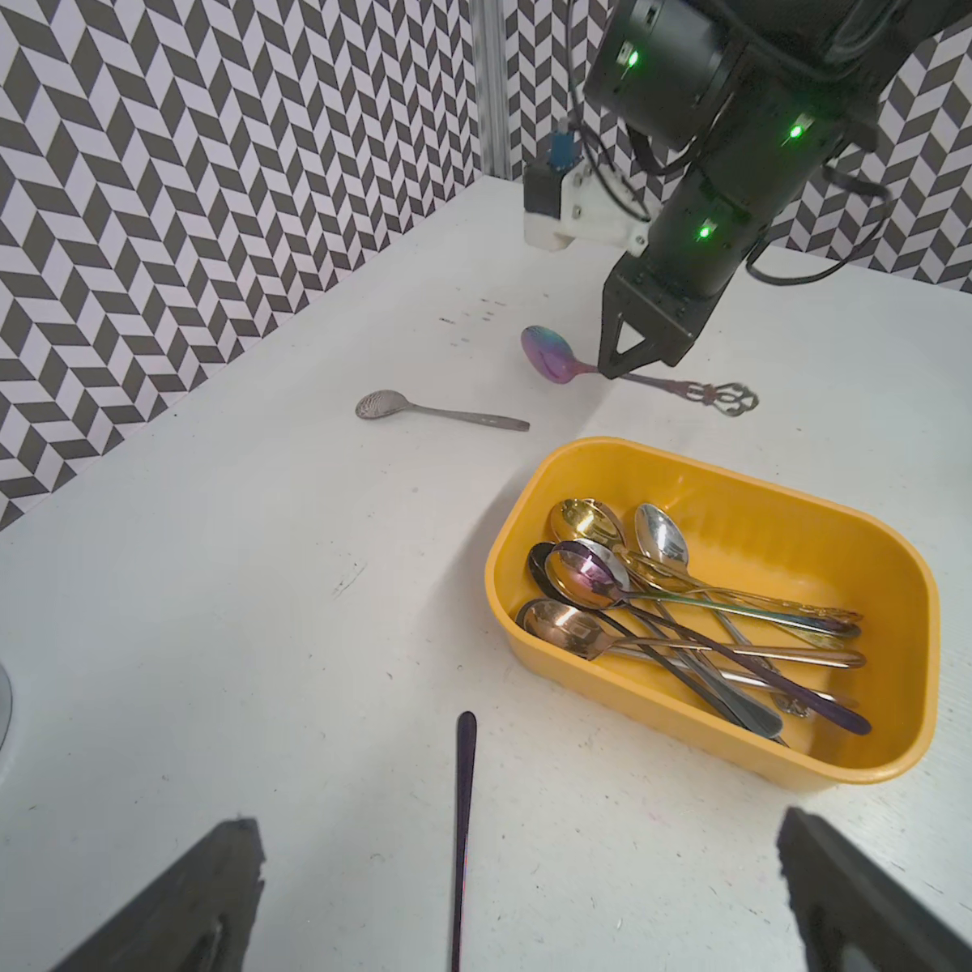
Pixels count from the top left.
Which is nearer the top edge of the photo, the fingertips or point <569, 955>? the fingertips
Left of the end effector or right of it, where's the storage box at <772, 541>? right
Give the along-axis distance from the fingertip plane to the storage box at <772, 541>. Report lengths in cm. 26.2 cm
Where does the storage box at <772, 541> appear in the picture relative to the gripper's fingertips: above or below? above
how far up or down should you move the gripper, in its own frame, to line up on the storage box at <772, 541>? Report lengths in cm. 8.9 cm down
